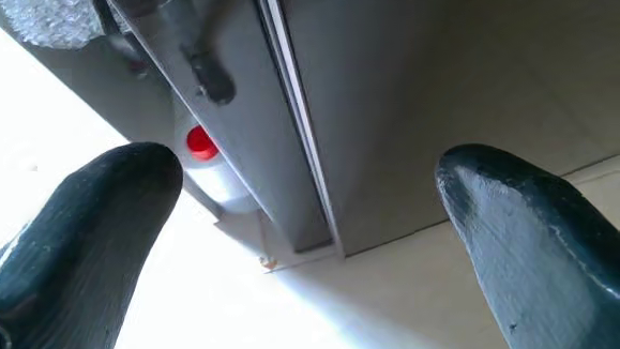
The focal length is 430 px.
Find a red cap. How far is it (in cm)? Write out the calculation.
Pixel: (202, 147)
Edge pixels: (189, 132), (210, 159)
Apparent size = sqrt((210 - 189)^2 + (159 - 132)^2) = 34 px
Physical size: about 4.9 cm
Depth = focal length * physical size / apparent size = 430 * 4.9 / 34 = 62.0 cm
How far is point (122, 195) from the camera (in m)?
0.077
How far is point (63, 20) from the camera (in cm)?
25.2
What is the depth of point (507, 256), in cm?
7.7
